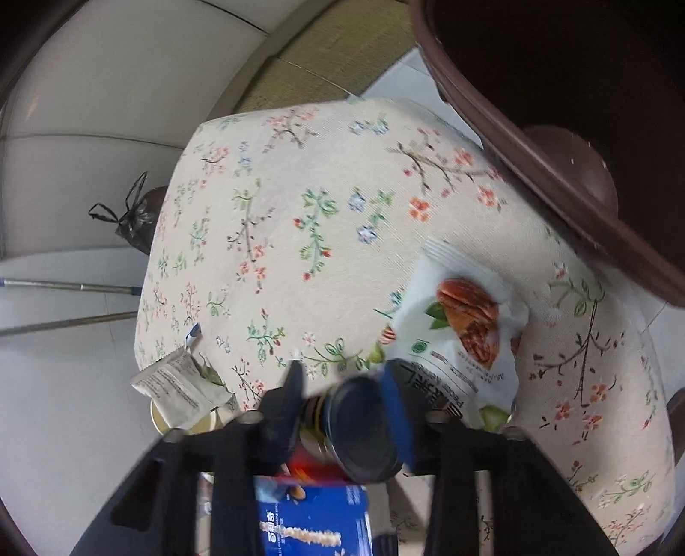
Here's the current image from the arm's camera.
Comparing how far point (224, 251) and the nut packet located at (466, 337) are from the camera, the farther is point (224, 251).
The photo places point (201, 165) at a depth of 21.1 centimeters.
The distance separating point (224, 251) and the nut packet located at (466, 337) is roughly 17.9 centimeters.
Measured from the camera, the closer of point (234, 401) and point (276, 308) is point (276, 308).
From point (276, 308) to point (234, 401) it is 11.0 centimeters.
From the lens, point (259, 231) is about 16.7 centimeters away.
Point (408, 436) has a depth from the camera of 7.4 centimeters.
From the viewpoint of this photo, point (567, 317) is 7.8 centimeters away.
